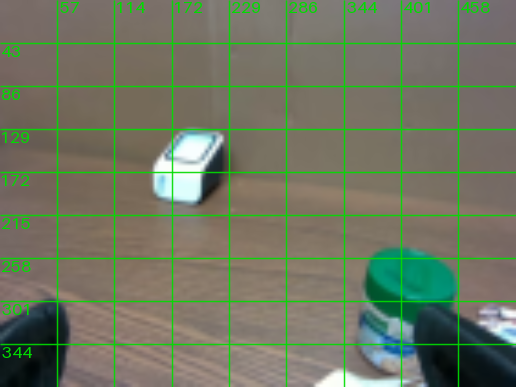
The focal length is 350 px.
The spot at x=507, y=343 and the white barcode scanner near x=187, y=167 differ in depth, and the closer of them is the spot at x=507, y=343.
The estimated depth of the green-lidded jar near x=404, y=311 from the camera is 25.1cm.
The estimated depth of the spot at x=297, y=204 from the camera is 56.1cm.
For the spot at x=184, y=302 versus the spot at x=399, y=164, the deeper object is the spot at x=399, y=164.
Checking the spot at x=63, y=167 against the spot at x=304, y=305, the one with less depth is the spot at x=304, y=305.
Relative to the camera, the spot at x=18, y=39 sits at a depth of 75.2cm.
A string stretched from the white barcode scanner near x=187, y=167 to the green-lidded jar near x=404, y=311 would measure 38.7cm.
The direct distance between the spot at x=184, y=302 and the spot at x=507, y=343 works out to 32.5cm.
